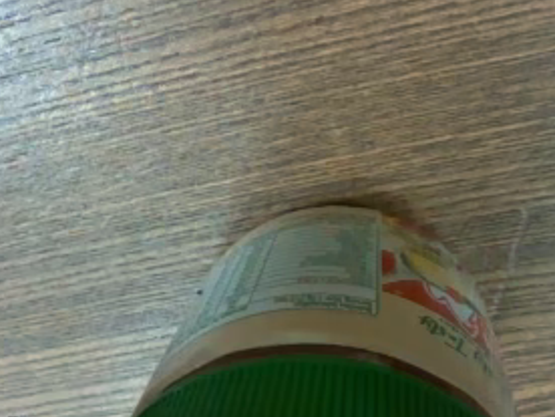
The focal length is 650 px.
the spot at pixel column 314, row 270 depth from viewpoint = 109 millimeters
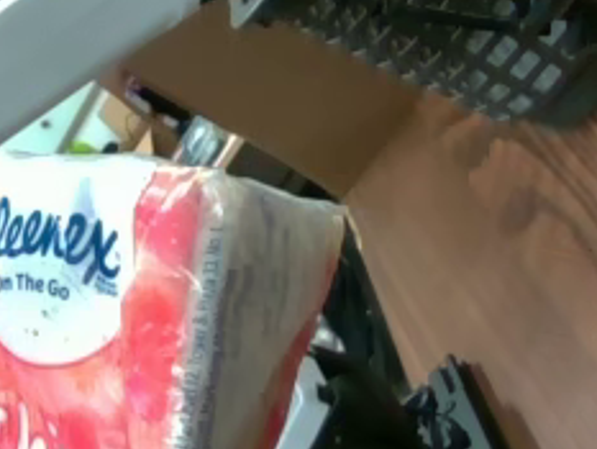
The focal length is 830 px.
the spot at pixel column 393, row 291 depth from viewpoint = 826 millimeters
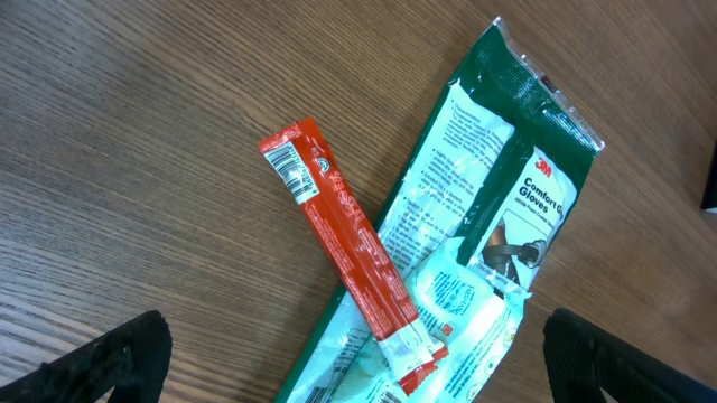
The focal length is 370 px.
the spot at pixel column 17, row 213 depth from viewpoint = 157 millimeters
